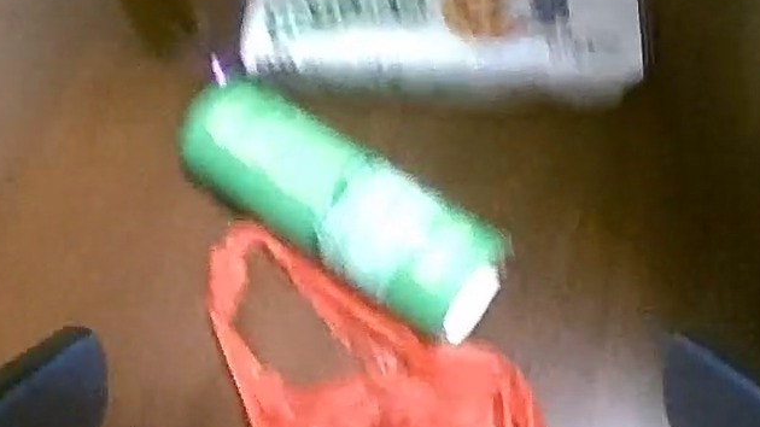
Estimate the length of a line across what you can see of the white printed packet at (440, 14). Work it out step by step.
Physical span ≈ 17.7 cm
Edge pixels: (246, 3), (644, 27)
Span in the image = sqrt((644 - 246)^2 + (27 - 3)^2) = 399 px
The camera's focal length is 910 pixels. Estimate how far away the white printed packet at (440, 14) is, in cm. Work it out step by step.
Distance from the camera = focal length * physical span / span in the image = 910 * 17.7 / 399 = 40.4 cm
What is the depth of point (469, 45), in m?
0.381
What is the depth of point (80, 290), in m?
0.398
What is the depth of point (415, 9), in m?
0.390
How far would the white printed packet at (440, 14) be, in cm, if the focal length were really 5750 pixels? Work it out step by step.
Distance from the camera = focal length * physical span / span in the image = 5750 * 17.7 / 399 = 255.1 cm
